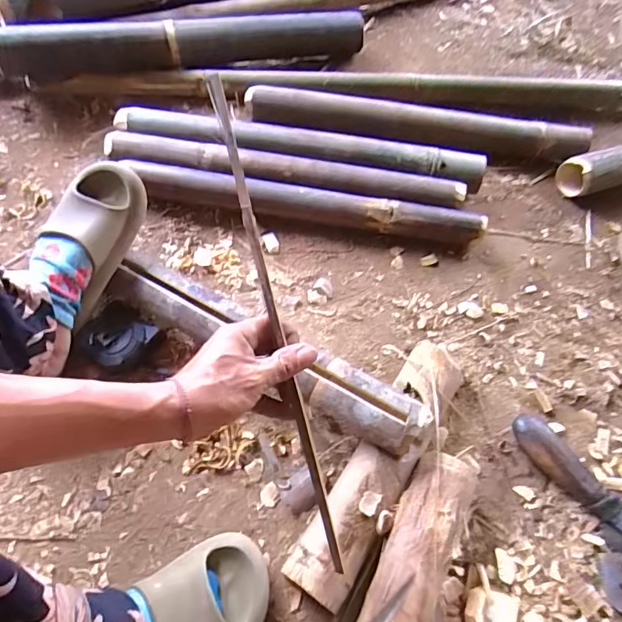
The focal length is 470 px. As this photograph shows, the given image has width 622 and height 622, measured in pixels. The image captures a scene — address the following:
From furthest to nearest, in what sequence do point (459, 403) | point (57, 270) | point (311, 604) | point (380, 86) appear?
point (380, 86) → point (459, 403) → point (57, 270) → point (311, 604)

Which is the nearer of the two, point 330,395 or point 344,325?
point 330,395

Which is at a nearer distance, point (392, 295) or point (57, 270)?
point (57, 270)

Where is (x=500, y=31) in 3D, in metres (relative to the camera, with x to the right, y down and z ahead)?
(0.411, -0.607, 1.017)

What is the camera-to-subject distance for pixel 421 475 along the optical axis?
518 millimetres

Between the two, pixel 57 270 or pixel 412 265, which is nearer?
pixel 57 270

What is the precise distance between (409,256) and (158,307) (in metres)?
0.37

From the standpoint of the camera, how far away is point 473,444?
22.89 inches

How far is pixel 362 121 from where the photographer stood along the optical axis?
82.6cm

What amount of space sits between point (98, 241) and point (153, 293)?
9.0 cm

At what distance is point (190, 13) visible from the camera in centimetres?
88.4

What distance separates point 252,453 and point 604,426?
44.8cm

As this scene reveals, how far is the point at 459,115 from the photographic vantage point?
79.6cm

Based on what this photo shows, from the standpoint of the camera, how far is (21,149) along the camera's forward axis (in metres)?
0.78

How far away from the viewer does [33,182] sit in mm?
742

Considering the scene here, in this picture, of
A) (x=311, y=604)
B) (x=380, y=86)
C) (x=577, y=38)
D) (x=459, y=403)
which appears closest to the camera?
(x=311, y=604)

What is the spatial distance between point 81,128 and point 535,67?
2.960 ft

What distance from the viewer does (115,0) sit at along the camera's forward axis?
0.83 meters

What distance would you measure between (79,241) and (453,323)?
1.626 ft

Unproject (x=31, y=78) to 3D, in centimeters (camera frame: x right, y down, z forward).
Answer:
(-48.2, -40.1, 80.7)

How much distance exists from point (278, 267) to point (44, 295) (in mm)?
304

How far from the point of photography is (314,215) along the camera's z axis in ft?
2.35

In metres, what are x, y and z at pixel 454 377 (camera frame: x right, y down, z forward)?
(0.180, 0.083, 0.586)
